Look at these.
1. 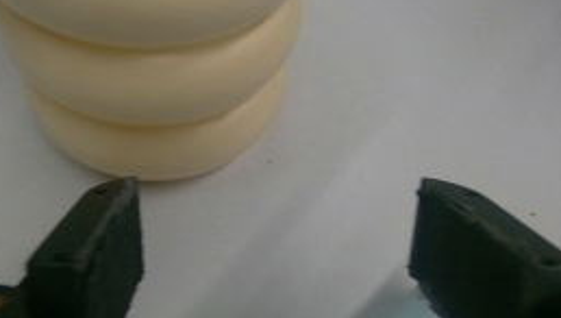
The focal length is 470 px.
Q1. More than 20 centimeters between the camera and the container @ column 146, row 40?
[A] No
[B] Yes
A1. A

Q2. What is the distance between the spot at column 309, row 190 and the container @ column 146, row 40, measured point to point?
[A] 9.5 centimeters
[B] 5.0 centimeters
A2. A

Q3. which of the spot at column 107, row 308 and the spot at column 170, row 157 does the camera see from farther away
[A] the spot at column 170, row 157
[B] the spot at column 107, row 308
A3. A

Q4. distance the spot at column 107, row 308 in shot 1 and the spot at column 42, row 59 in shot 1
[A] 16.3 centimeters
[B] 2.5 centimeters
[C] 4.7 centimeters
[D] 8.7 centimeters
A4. D

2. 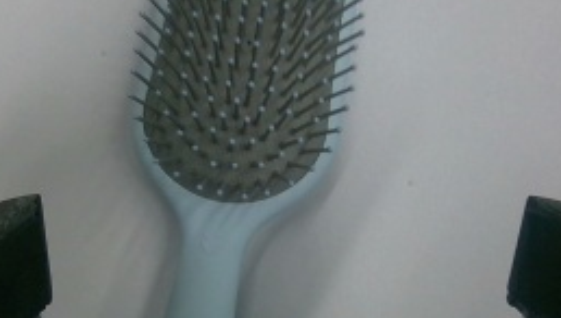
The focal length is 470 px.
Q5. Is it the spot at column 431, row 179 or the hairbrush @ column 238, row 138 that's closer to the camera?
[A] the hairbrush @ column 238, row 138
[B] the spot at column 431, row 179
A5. A

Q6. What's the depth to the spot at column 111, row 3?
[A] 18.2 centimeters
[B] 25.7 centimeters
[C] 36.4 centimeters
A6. A

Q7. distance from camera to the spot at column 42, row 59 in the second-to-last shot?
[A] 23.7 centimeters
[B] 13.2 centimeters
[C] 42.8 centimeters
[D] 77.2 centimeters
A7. B

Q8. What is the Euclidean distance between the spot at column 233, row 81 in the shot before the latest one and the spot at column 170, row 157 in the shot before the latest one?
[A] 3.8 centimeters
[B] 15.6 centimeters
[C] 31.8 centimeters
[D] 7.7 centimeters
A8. A

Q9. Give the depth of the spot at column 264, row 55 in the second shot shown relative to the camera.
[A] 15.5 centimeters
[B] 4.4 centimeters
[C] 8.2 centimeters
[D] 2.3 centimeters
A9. A

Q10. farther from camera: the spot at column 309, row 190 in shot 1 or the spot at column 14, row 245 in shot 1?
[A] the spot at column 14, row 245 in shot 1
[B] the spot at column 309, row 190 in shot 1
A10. B

